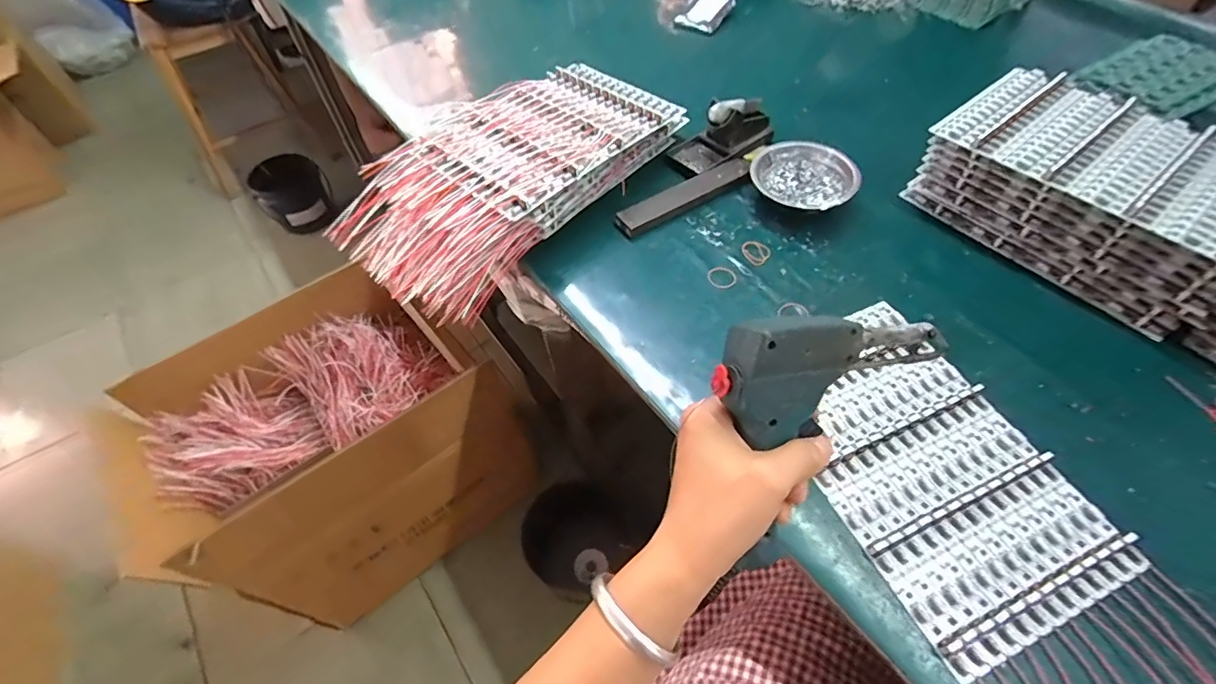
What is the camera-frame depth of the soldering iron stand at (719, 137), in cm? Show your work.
Opposite edges: (666, 156), (762, 109)
Real span across the view ~ 14.6 cm
Span in pixels = sqrt((762 - 666)**2 + (156 - 109)**2) = 107 px
Focal length ~ 530 px
Distance = focal length * real span / span in pixels = 530 * 14.6 / 107 = 72.3 cm
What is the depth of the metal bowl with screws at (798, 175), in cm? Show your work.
Opposite edges: (750, 166), (861, 185)
Real span across the view ~ 14.1 cm
Span in pixels = sqrt((861 - 750)**2 + (185 - 166)**2) = 113 px
Distance = focal length * real span / span in pixels = 530 * 14.1 / 113 = 66.1 cm
